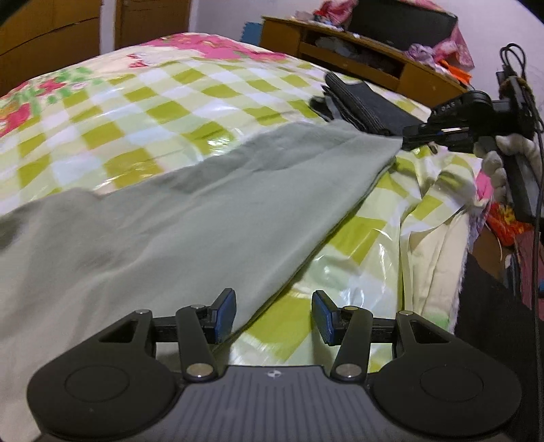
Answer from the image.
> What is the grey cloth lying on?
A bed with a patterned cover
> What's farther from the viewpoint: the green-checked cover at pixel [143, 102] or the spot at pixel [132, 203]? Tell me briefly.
The green-checked cover at pixel [143, 102] is further.
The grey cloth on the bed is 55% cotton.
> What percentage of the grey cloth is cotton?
55%
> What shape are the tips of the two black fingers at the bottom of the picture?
They are narrow, upright and roughly rectangular, with rounded corners.
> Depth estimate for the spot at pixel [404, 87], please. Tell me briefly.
About 930 millimeters.
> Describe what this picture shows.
A grey cloth is spread over a bed with a green, white and pink patterned cover, with black gripper fingers in the foreground, another robot gripper at the right, and a wooden piece of furniture holding small items behind.
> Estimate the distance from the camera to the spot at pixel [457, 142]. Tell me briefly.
Somewhere near 246 millimeters.
